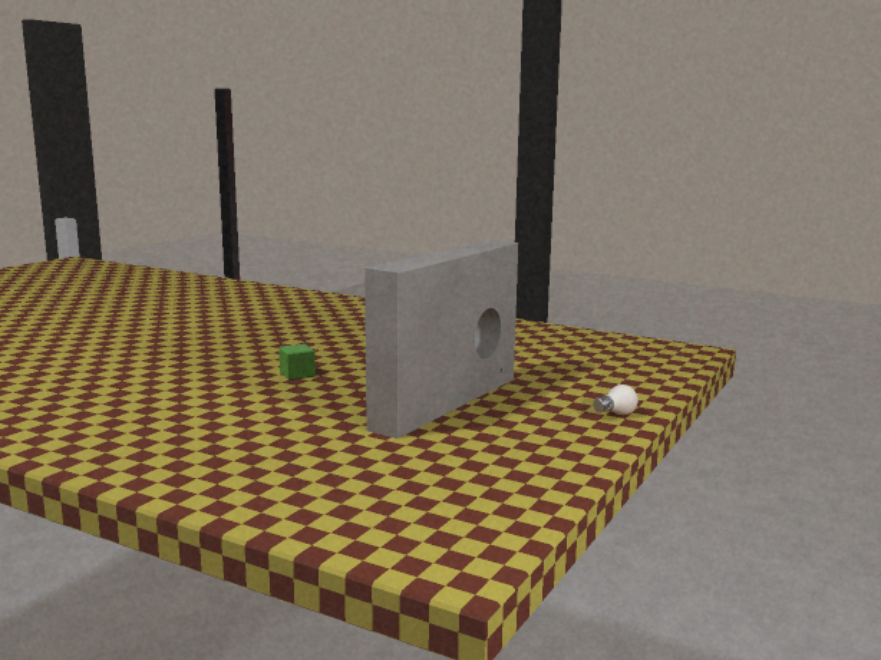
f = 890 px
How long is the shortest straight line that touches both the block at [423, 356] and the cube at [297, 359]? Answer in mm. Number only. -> 120
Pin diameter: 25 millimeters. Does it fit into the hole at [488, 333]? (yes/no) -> yes
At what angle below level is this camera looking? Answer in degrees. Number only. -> 14
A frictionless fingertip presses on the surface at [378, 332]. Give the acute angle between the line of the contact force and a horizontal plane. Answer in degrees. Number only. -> 0
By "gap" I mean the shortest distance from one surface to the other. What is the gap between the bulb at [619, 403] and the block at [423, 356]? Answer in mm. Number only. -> 99
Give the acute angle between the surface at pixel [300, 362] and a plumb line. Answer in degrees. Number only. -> 0
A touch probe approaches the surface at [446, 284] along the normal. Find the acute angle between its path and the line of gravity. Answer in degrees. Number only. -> 90
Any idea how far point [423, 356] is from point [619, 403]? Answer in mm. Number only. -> 160
